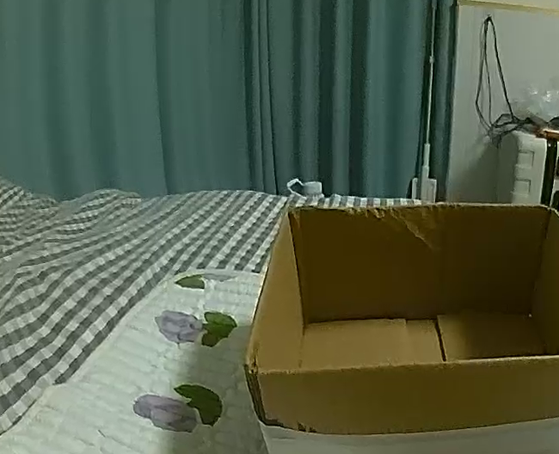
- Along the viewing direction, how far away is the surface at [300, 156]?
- Roughly 2.50 m from the viewpoint.
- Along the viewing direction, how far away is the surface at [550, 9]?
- Roughly 1.91 m from the viewpoint.
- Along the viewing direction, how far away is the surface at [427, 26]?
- Roughly 2.17 m from the viewpoint.
